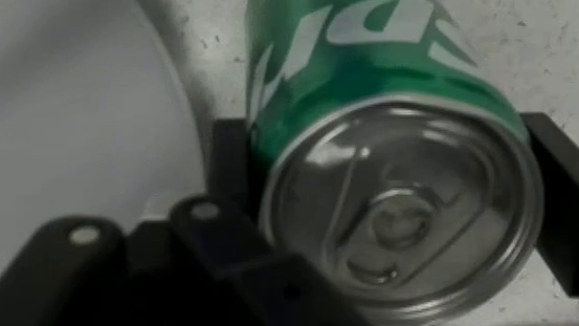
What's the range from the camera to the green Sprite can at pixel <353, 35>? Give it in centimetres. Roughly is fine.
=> It's about 15cm away.
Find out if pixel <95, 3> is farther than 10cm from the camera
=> yes
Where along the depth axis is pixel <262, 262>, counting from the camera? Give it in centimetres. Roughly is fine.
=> Depth: 11cm.
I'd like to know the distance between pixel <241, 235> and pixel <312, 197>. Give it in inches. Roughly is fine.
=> roughly 1in
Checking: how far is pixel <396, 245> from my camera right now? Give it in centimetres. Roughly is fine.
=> 15cm or so.
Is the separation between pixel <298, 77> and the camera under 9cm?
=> no
